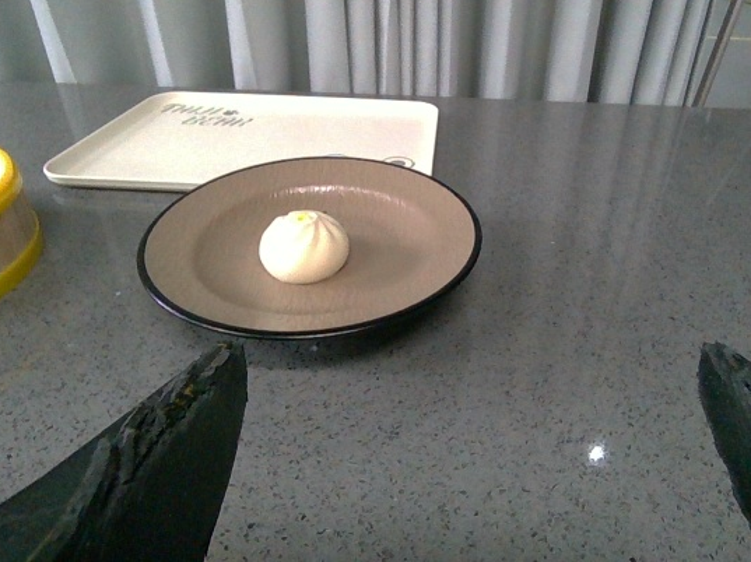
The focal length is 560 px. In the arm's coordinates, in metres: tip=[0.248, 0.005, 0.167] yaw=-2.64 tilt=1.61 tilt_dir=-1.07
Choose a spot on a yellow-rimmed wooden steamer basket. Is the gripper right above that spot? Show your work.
Yellow-rimmed wooden steamer basket: at (3, 225)
Where the gripper would land: below the image
Error right in the image ≈ -0.291 m
Error up in the image ≈ 0.255 m
Image right, in the arm's axes = (cos(yaw), sin(yaw)) = (cos(-2.64), sin(-2.64)) = (-0.877, -0.481)
Image up, in the arm's axes = (-sin(yaw), cos(yaw)) = (0.481, -0.877)
Move = error right · image right + error up · image up = -0.291 · (-0.877, -0.481) + 0.255 · (0.481, -0.877) = (0.378, -0.084) m
New position = tip + move = (0.248, 0.005) + (0.378, -0.084) = (0.626, -0.079) m
Distance to move = √(0.378² + (-0.084)²) = 0.387 m
Lined up (within 0.02 m)? 0.387 ≥ 0.02, so no
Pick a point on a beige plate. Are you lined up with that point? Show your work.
Beige plate: at (413, 232)
Where the gripper would land: below the image
Error right in the image ≈ -0.013 m
Error up in the image ≈ 0.276 m
Image right, in the arm's axes = (cos(yaw), sin(yaw)) = (cos(-2.64), sin(-2.64)) = (-0.877, -0.481)
Image up, in the arm's axes = (-sin(yaw), cos(yaw)) = (0.481, -0.877)
Move = error right · image right + error up · image up = -0.013 · (-0.877, -0.481) + 0.276 · (0.481, -0.877) = (0.144, -0.236) m
New position = tip + move = (0.248, 0.005) + (0.144, -0.236) = (0.392, -0.231) m
Distance to move = √(0.144² + (-0.236)²) = 0.276 m
Lined up (within 0.02 m)? 0.276 ≥ 0.02, so no
